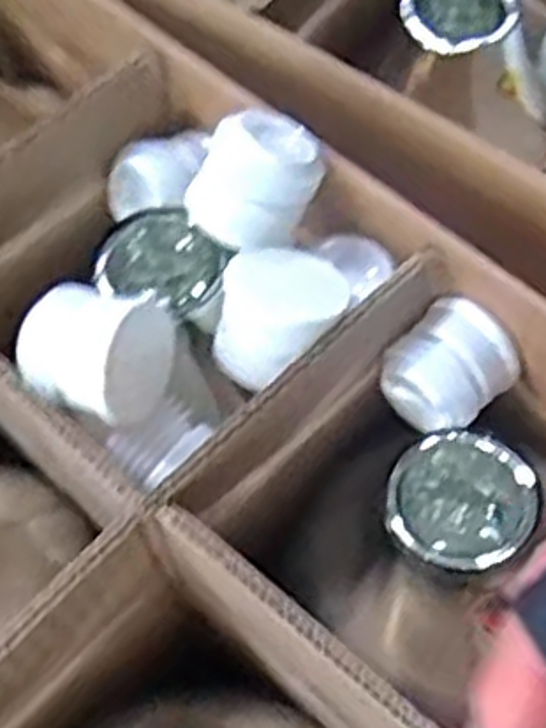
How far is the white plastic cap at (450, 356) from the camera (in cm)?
40.7
